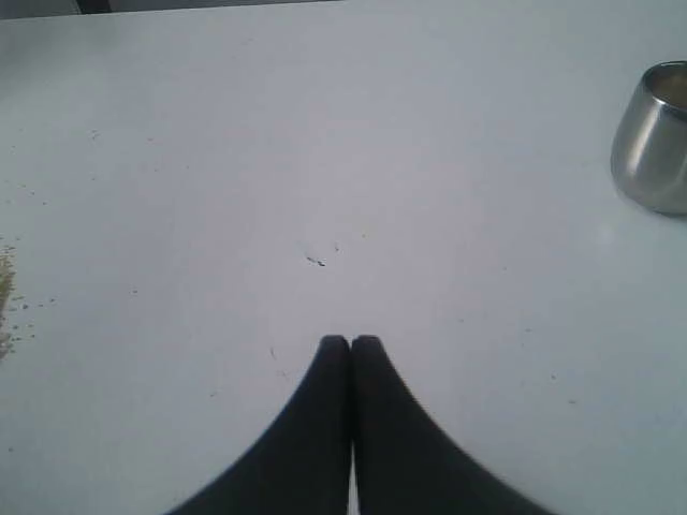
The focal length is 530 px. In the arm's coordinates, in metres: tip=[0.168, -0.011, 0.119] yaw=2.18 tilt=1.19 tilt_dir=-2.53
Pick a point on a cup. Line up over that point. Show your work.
Cup: at (653, 140)
Going straight down, the gripper lands: below the image
Error right in the image ≈ 0.176 m
Error up in the image ≈ 0.197 m
Image right, in the arm's axes = (cos(yaw), sin(yaw)) = (cos(2.18), sin(2.18)) = (-0.572, 0.820)
Image up, in the arm's axes = (-sin(yaw), cos(yaw)) = (-0.820, -0.572)
Move = error right × image right + error up × image up = 0.176 × (-0.572, 0.820) + 0.197 × (-0.820, -0.572) = (-0.262, 0.032) m
Target = tip + move = (0.168, -0.011) + (-0.262, 0.032) = (-0.094, 0.021) m
Distance to move = √((-0.262)² + 0.032²) = 0.264 m
Lined up before the move (within 0.02 m)? 0.264 ≥ 0.02, so no
